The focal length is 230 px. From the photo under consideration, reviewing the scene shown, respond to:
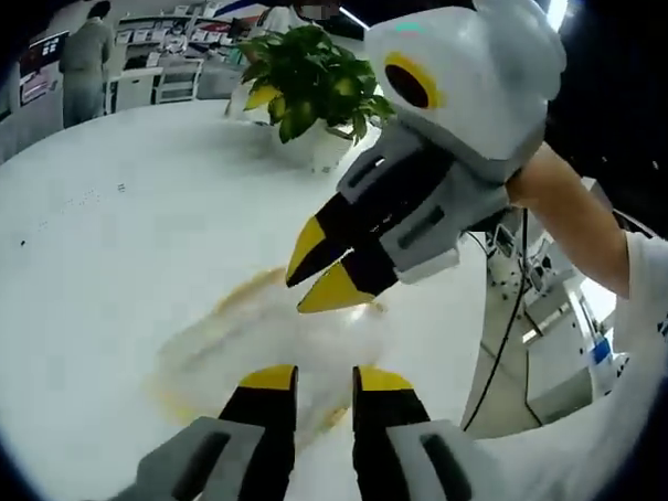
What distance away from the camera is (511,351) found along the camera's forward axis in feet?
5.251

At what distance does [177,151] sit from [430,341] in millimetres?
579

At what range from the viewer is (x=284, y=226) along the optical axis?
342 millimetres

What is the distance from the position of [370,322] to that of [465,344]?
188 millimetres

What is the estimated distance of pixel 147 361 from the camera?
14.0 cm

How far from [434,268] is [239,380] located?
0.599 ft

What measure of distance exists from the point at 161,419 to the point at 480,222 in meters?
0.255

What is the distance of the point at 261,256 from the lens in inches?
11.20

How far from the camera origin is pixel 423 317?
1.067 feet

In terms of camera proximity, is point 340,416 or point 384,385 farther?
point 340,416

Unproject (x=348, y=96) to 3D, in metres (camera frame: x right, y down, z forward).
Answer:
(0.028, -0.278, 0.355)

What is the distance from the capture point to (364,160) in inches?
5.38

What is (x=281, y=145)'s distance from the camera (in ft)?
1.630

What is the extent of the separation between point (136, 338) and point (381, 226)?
0.233 meters

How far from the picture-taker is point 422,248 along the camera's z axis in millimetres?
101

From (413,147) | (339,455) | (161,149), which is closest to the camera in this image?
(413,147)

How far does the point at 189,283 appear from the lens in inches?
8.48

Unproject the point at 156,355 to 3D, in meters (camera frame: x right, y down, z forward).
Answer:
(-0.159, 0.093, 0.148)

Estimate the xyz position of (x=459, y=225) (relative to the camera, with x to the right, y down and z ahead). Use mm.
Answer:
(54, -11, 90)

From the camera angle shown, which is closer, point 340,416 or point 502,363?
point 340,416

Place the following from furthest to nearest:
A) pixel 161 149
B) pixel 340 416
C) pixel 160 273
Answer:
pixel 161 149 > pixel 160 273 > pixel 340 416

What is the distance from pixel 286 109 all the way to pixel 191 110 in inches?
19.76

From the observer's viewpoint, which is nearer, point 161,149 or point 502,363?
point 161,149
